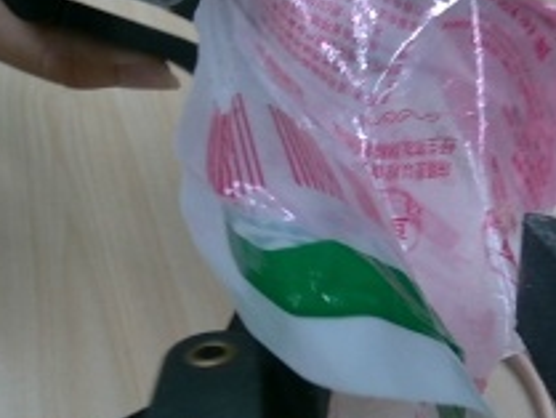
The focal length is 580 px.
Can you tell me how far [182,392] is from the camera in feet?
0.209

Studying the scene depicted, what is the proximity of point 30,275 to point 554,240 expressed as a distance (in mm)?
256

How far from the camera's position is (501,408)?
0.544 feet

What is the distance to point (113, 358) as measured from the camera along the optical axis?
261mm

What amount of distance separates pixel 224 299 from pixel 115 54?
0.142 meters

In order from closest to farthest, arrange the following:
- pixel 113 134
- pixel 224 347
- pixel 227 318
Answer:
pixel 224 347 → pixel 227 318 → pixel 113 134

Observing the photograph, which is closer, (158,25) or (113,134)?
(113,134)

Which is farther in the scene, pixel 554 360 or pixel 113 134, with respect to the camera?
pixel 113 134

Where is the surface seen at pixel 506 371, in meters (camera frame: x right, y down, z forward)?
(0.071, 0.051, 0.171)

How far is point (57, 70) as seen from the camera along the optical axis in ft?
0.583

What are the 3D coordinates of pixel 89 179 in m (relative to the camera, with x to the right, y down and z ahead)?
(-0.098, -0.015, 0.330)

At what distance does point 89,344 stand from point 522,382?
0.602 ft

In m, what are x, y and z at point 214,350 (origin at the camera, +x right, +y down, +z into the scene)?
(-0.007, 0.017, 0.072)

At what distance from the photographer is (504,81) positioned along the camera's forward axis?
15.4 centimetres

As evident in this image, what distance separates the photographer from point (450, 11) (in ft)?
0.485

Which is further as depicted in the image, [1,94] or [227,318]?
[1,94]

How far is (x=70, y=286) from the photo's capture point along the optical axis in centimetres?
28.5

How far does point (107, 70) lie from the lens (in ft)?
0.582

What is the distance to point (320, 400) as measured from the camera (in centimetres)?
7.0

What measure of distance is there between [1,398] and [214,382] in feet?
0.711

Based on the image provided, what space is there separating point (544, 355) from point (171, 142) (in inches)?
11.57

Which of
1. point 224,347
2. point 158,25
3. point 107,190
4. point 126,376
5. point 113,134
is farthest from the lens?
point 158,25

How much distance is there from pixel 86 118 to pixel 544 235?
31.9cm
